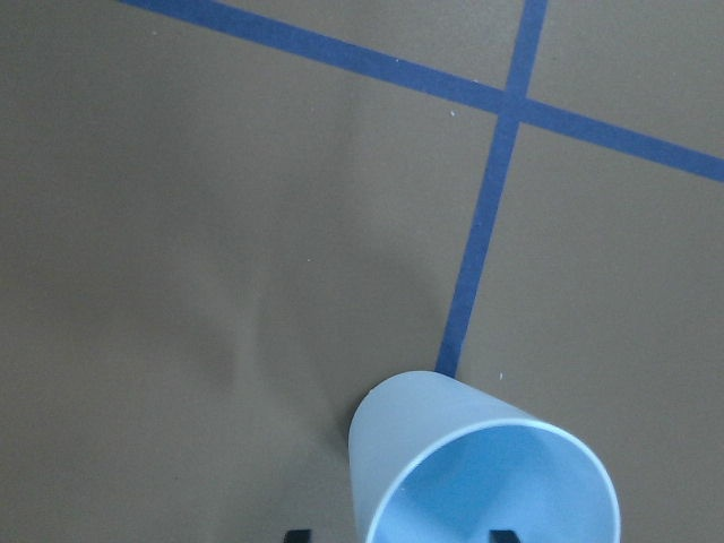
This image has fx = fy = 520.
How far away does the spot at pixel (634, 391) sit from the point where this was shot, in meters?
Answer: 0.247
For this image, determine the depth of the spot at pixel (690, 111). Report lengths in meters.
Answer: 0.235
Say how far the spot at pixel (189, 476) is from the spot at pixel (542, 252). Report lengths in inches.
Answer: 6.9
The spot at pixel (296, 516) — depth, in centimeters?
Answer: 22.4
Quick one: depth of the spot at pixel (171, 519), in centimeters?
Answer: 21.4
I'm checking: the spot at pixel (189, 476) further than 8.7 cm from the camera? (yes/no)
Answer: yes
